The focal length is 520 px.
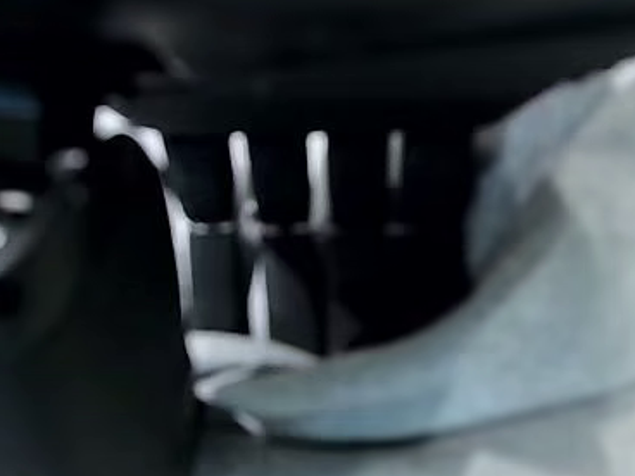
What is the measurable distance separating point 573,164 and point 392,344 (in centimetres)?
7.2

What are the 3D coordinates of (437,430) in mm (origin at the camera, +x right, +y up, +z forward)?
(26, -41, 111)

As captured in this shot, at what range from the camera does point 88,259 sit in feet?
0.19

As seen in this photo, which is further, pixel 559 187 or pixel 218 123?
pixel 559 187

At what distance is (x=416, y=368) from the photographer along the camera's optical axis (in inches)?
4.12

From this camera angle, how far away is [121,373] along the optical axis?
0.213ft

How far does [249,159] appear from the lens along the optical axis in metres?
0.10

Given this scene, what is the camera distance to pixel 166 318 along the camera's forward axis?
0.07m

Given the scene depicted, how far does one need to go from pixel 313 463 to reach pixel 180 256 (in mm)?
50

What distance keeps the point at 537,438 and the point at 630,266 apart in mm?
43

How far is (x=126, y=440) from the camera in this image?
0.225ft

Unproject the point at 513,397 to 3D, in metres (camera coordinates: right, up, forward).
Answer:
(0.041, -0.034, 0.108)

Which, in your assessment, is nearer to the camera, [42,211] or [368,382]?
[42,211]

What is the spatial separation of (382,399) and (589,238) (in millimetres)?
58

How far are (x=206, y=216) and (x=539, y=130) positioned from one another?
0.269 ft

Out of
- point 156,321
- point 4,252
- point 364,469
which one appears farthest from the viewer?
point 364,469

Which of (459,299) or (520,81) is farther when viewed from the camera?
(459,299)

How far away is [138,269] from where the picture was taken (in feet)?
0.22

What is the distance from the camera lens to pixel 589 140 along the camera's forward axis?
0.462 ft

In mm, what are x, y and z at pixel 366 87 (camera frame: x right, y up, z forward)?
(7, 20, 69)

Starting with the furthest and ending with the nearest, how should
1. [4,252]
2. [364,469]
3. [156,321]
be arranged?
[364,469]
[156,321]
[4,252]

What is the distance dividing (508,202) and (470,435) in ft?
0.17

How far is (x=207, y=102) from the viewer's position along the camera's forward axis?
0.08m
